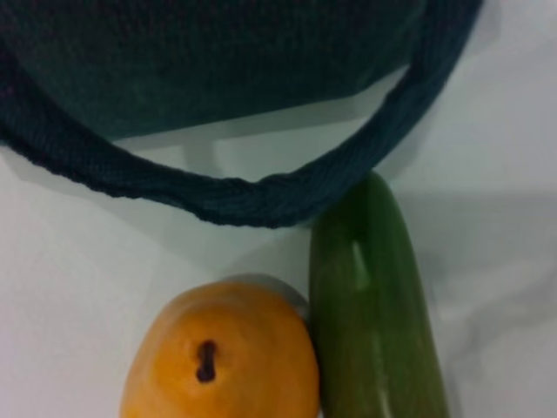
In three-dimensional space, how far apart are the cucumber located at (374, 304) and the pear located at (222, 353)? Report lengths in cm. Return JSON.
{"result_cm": 6.8}

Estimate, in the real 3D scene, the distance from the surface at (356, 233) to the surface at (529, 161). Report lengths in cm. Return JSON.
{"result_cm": 11.2}

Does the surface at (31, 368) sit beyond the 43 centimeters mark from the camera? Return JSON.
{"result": false}

